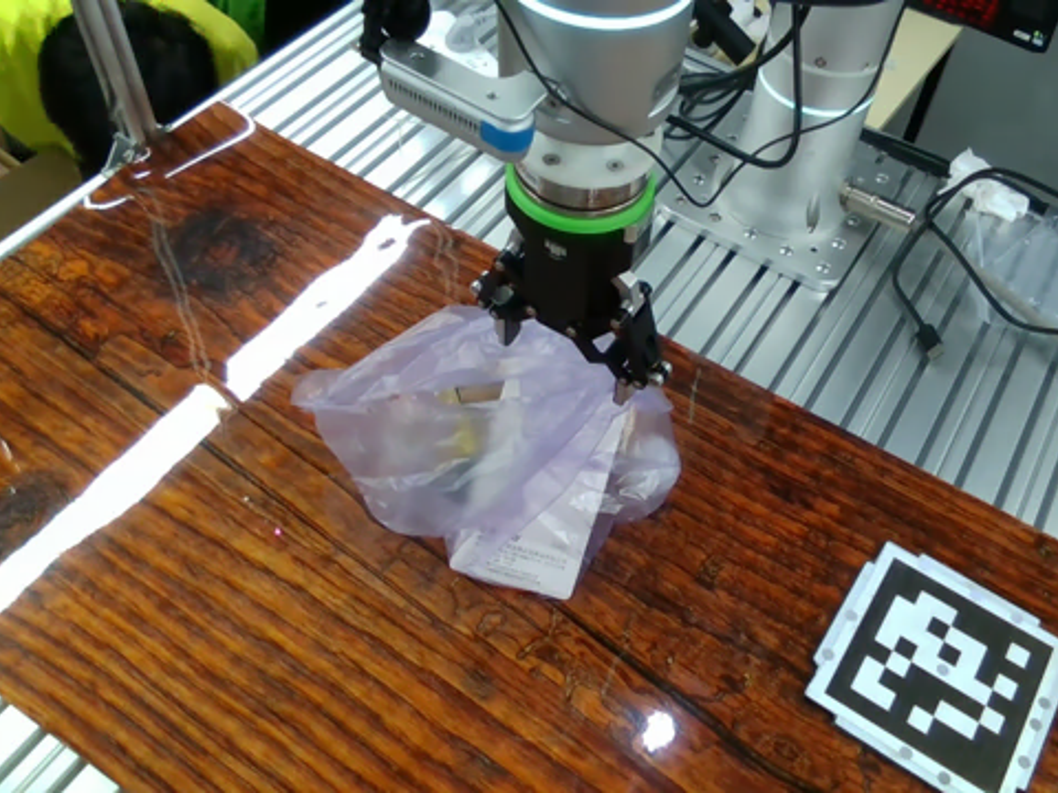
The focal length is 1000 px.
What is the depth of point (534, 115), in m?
0.512
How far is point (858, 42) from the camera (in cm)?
95.2
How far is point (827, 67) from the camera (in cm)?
97.3
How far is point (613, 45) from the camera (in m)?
0.479
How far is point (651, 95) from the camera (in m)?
0.503
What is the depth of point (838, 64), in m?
0.970
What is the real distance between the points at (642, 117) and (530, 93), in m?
0.058
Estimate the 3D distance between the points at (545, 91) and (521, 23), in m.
0.034
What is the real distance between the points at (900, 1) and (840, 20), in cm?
5.7
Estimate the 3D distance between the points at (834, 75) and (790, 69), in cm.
4.5
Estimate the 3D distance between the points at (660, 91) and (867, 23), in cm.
51.5
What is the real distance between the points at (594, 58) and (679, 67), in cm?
5.6
